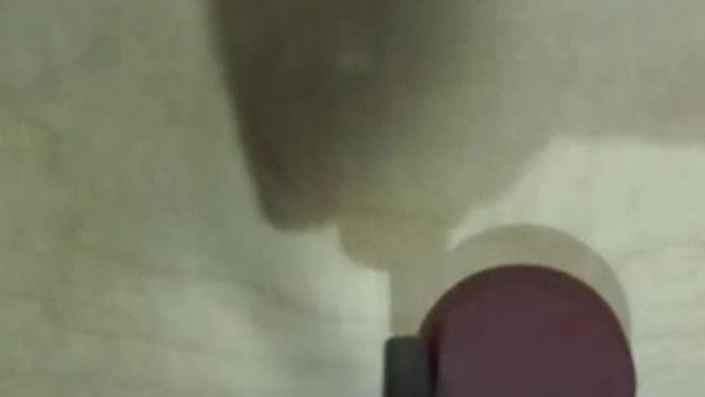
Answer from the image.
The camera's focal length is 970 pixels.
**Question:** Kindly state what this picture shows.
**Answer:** The picture shows a rounded maroon object and a small dark grey piece in front of a pale, shadowed surface.

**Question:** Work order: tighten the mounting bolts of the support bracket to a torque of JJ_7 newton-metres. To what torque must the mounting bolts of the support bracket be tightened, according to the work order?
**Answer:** The mounting bolts must be tightened to JJ_7 newton-metres.

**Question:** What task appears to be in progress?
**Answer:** Unclear from this view.

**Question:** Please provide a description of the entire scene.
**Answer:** A rounded, dark maroon object stands at the lower edge of the view, beside a small dark grey piece. Behind them is a pale, blurry surface with faint streaks resembling wood grain. Dark, soft-edged shadows extend across the upper part of the surface.

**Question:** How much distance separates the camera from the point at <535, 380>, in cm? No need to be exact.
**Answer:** 16

